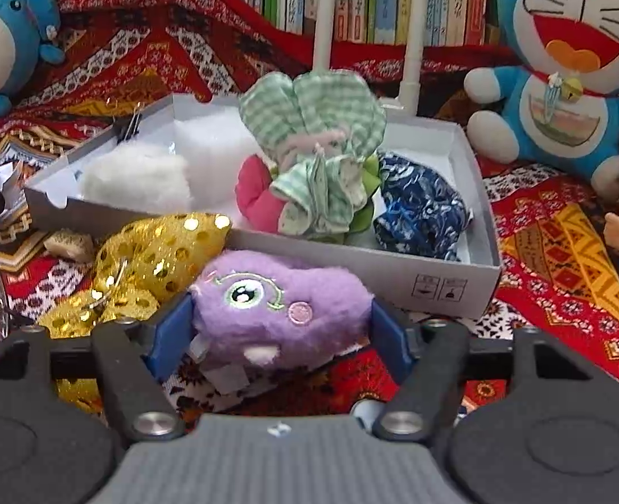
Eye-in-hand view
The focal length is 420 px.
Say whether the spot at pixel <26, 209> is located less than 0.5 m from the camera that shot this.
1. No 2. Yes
2
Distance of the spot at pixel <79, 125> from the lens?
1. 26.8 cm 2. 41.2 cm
2
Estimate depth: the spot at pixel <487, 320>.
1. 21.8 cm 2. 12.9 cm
1
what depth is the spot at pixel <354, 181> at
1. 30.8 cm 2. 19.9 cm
2
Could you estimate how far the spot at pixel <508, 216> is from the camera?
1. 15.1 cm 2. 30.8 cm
2
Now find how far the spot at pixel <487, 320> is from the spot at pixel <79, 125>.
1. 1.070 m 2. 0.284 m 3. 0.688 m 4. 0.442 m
4
